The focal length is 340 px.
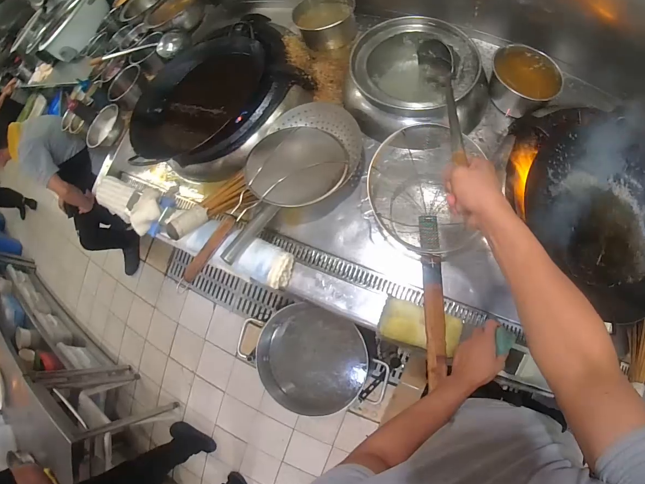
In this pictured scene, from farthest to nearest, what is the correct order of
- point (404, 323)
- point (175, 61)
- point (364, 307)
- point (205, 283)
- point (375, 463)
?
1. point (205, 283)
2. point (175, 61)
3. point (364, 307)
4. point (404, 323)
5. point (375, 463)

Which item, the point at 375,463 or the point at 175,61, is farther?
the point at 175,61

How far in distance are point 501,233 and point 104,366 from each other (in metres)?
2.205

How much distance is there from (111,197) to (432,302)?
3.408 feet

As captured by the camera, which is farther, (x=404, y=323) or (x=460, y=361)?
(x=404, y=323)

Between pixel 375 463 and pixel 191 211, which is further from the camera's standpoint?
pixel 191 211

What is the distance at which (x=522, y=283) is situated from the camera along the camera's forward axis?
35.2 centimetres

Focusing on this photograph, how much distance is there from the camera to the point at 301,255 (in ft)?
2.708

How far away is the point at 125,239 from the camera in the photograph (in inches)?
69.61

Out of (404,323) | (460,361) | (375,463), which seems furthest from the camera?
(404,323)

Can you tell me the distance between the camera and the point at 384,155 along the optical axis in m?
0.812

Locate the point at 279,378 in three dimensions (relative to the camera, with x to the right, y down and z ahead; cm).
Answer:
(-14.0, 39.6, 92.9)

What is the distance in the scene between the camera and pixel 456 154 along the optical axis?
0.501 meters

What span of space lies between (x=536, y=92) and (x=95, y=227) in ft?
6.227

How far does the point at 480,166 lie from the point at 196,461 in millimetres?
1872

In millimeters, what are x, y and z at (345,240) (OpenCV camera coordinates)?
(54, -2, 808)

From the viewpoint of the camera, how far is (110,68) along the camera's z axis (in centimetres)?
107.3

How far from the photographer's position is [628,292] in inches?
20.11

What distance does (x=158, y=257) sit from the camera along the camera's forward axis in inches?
70.54

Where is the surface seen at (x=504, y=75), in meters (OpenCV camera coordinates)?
(0.424, -0.424, 0.666)

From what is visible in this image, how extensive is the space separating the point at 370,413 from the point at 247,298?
0.793 meters

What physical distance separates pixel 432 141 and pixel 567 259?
0.394 m

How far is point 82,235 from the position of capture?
139.9cm
